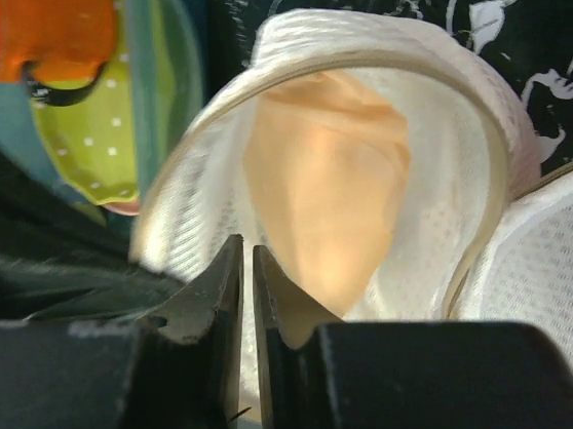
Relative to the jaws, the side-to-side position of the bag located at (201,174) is 0.015 m left.
